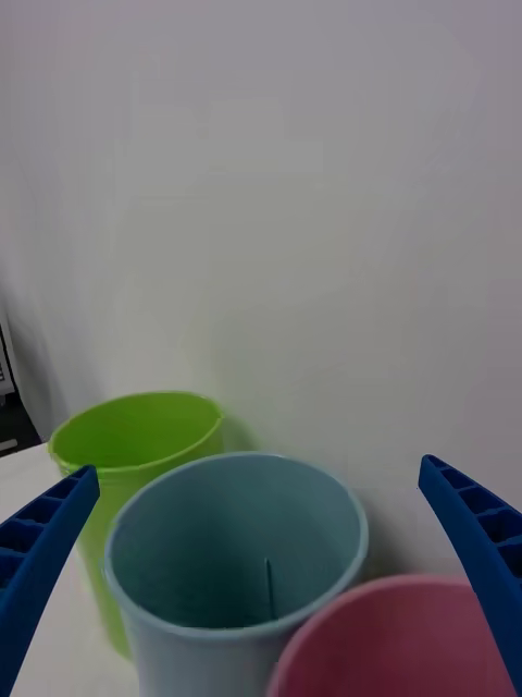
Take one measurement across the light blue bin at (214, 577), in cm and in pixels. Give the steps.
Physical size ≈ 13.9 cm
Edges: (107, 575), (358, 575)
Size in pixels = 358 − 107 = 251 px
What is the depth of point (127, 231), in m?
0.62
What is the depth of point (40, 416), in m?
2.22
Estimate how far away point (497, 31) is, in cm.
19.2
